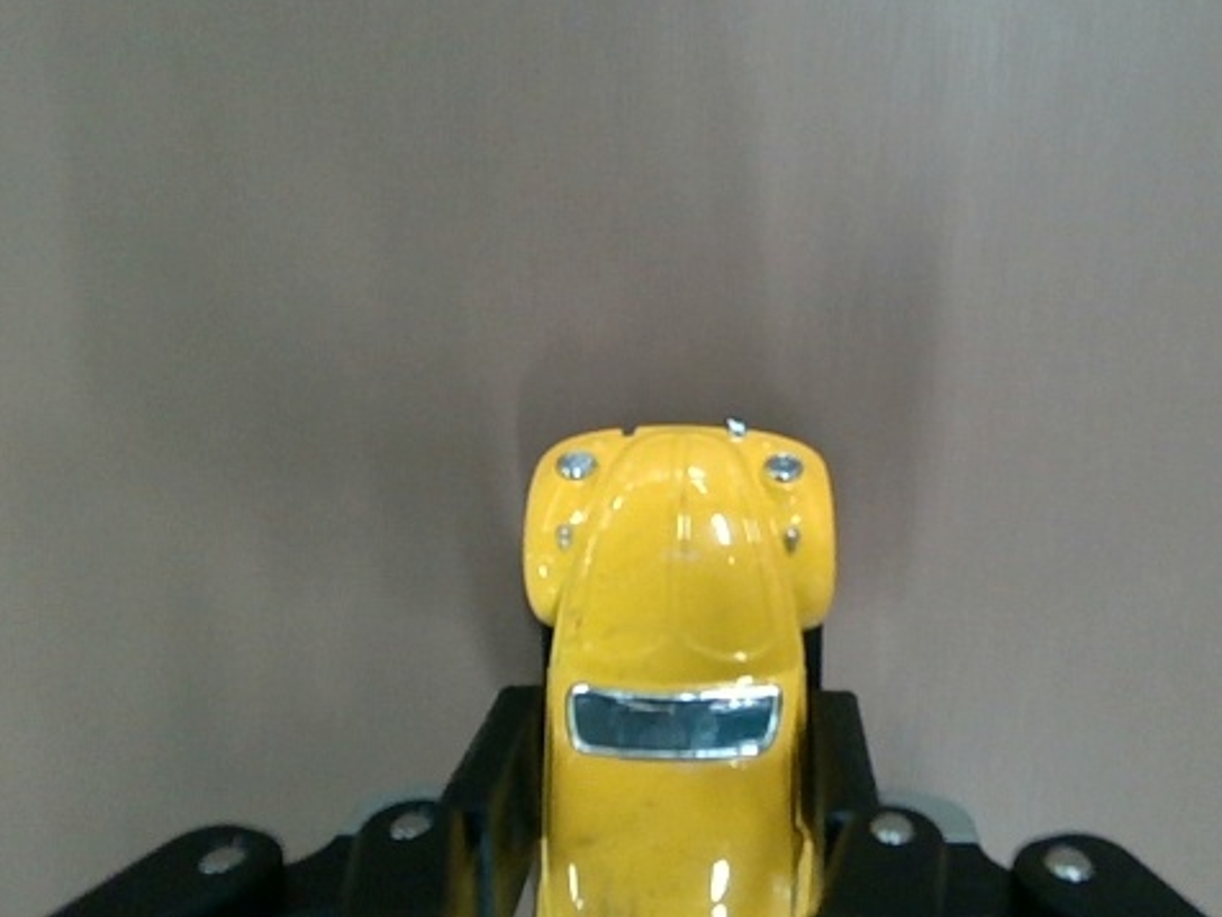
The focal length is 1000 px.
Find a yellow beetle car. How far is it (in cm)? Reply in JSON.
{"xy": [676, 540], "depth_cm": 13.4}
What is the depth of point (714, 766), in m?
0.13
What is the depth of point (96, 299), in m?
0.15
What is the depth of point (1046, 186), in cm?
15.0
